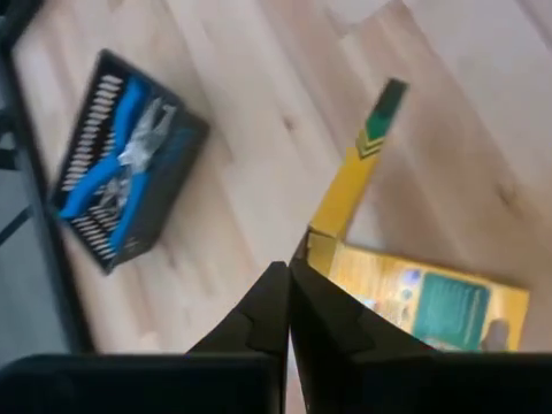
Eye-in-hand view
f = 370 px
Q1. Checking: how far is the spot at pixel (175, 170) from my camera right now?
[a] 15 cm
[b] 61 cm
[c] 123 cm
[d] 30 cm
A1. d

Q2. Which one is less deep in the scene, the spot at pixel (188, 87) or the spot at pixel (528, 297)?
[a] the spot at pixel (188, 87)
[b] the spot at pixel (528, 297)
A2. b

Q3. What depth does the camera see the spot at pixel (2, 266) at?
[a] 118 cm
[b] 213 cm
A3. b

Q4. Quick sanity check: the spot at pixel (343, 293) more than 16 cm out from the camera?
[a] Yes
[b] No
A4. b

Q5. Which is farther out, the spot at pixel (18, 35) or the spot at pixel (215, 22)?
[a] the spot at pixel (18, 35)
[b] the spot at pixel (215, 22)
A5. a

